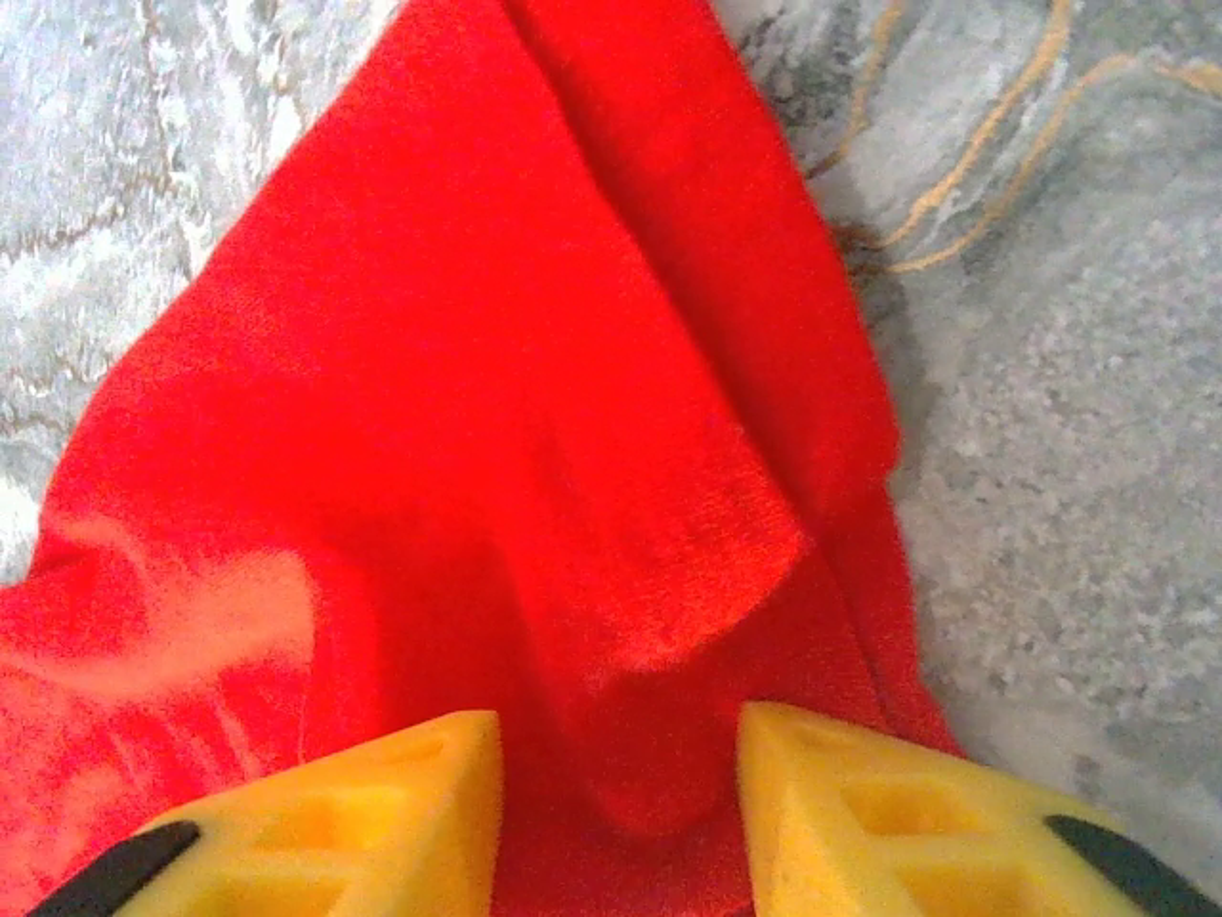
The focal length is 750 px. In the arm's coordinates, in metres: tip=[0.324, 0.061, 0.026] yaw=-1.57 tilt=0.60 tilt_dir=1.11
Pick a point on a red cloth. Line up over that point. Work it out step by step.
Red cloth: at (510, 425)
Going straight down, the gripper lands at: (631, 732)
Error right in the picture ≈ -0.018 m
Error up in the picture ≈ 0.038 m
Picture right, in the arm's axes = (cos(yaw), sin(yaw)) = (cos(-1.57), sin(-1.57)) = (0.001, -1.000)
Picture up, in the arm's axes = (-sin(yaw), cos(yaw)) = (1.000, 0.001)
Move = error right × picture right + error up × picture up = -0.018 × (0.001, -1.000) + 0.038 × (1.000, 0.001) = (0.038, 0.018) m
New position = tip + move = (0.324, 0.061) + (0.038, 0.018) = (0.362, 0.079) m
Length of the move = √(0.038² + 0.018²) = 0.042 m
Lined up to begin with (within 0.02 m)? 0.042 ≥ 0.02, so no
